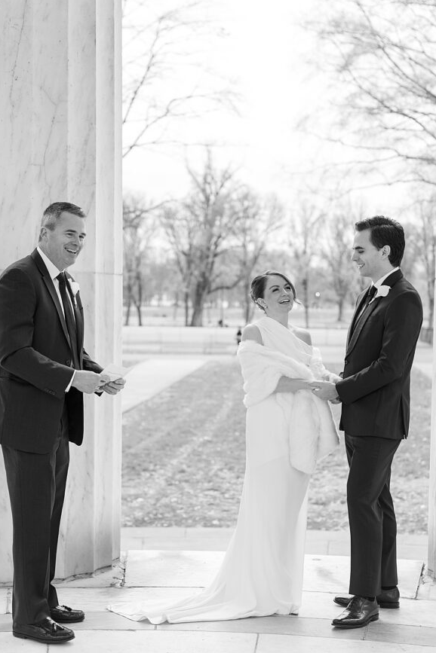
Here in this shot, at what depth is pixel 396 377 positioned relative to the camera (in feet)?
15.2

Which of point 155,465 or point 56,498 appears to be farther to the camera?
point 155,465

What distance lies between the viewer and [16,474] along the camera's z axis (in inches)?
172

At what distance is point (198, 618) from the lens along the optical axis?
15.4 ft

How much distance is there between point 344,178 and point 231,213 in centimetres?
2433

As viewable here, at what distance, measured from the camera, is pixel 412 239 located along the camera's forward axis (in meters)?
34.7

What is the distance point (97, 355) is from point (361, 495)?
1.94 m

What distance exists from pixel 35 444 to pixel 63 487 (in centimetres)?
50

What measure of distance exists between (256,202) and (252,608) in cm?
3763

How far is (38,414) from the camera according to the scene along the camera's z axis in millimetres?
4338

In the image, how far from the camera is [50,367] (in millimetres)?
4213

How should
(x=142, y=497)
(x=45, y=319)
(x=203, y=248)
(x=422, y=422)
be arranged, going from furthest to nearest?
1. (x=203, y=248)
2. (x=422, y=422)
3. (x=142, y=497)
4. (x=45, y=319)

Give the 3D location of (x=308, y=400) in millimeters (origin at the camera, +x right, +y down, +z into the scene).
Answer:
(515, 423, 4970)

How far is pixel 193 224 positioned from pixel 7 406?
38.2 m

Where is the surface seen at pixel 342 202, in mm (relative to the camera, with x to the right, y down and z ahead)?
(3938, -3901, 27518)

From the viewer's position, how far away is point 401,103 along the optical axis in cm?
1611

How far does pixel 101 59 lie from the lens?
18.5 ft

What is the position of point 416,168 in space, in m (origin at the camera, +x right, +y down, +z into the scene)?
(3.68, -2.93, 16.14)

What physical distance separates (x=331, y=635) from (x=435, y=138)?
1276 cm

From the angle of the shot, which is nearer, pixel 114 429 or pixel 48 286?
pixel 48 286

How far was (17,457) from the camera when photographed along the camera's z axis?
4.35 metres

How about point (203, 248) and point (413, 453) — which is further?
point (203, 248)

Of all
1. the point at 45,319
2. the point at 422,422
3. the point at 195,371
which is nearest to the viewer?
the point at 45,319
